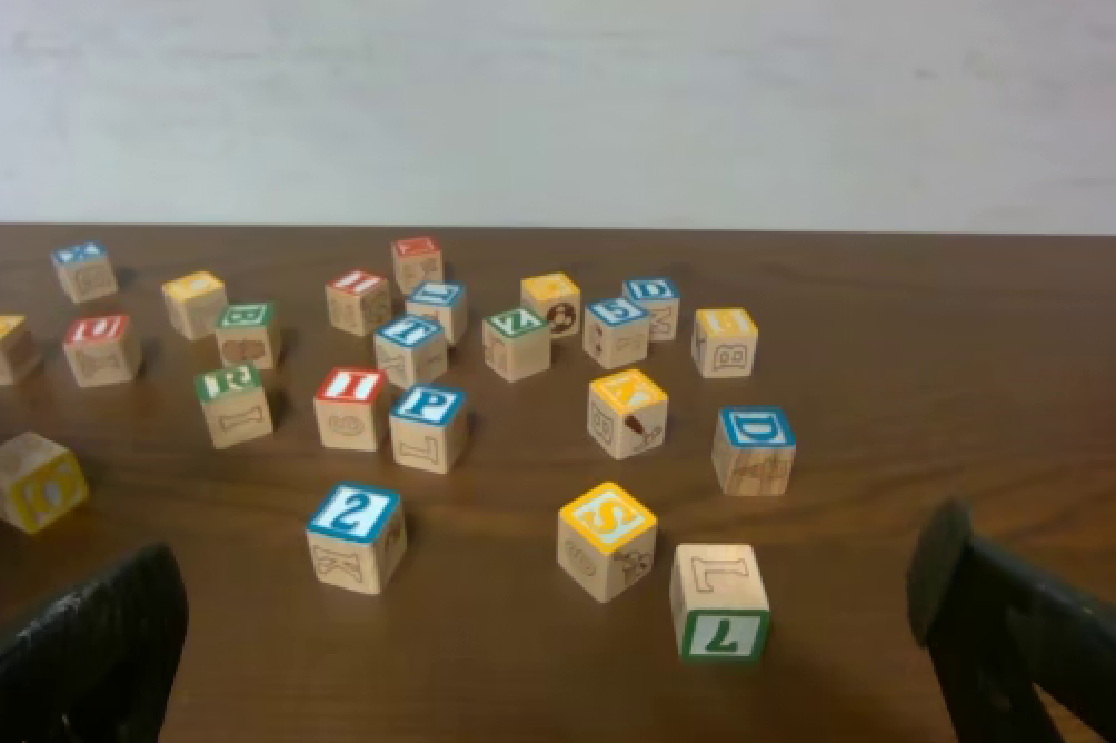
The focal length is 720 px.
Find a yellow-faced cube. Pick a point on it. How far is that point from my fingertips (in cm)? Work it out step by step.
Where the fingertips would meet: pixel (538, 604), depth ≈ 9.5 cm
Yellow-faced cube: pixel (25, 474), depth ≈ 30.9 cm
Ahead = object depth - fingertip depth = 30.9 - 9.5 = 21.4 cm
Right of the fingertips ≈ -22.2 cm
Down from the fingertips ≈ 2.4 cm
Distance = sqrt(ahead^2 + right^2 + down^2) = sqrt(21.4^2 + (-22.2)^2 + 2.4^2) = 30.9 cm
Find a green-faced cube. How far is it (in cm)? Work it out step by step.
Pixel: (716, 586)
Edges: (720, 546), (720, 659)
Size in the image = 659 - 546 = 113 px
Physical size ≈ 4.0 cm
Depth = focal length * physical size / size in the image = 720 * 4.0 / 113 = 25.5 cm
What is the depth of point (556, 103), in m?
0.564
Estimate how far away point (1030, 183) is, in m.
0.590
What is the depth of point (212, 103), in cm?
56.8
